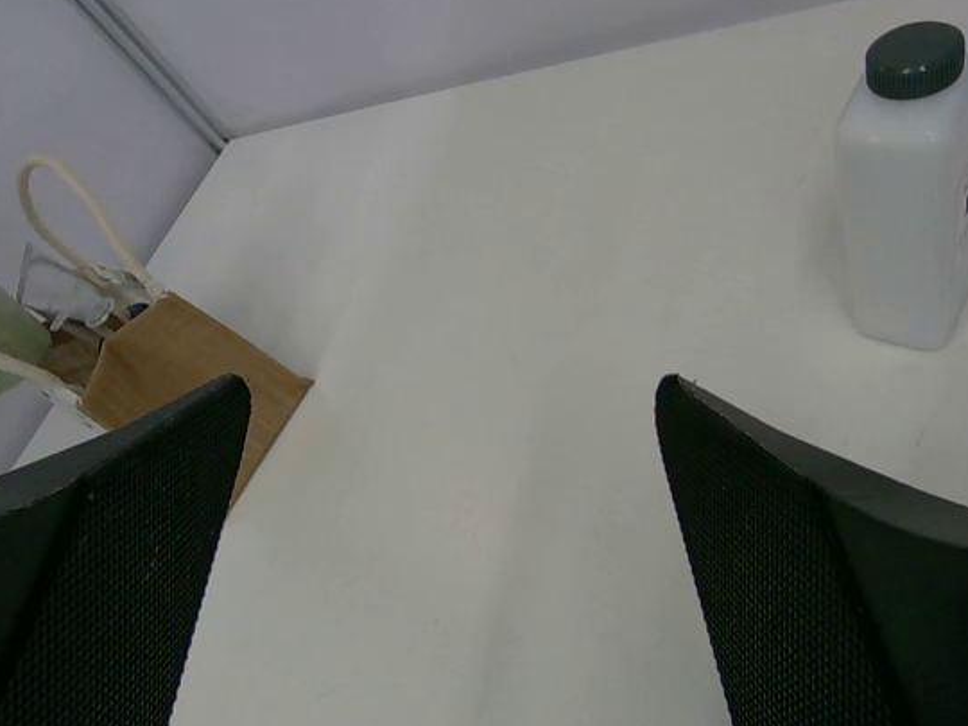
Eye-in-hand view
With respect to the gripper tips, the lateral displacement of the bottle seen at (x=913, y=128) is 18.7 centimetres to the right.
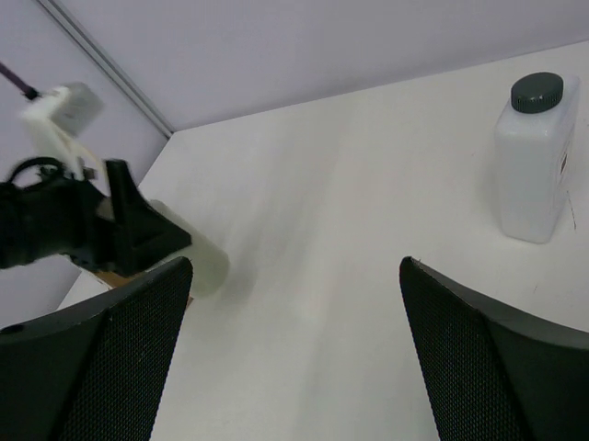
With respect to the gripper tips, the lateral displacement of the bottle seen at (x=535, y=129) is 18.5 centimetres to the right.
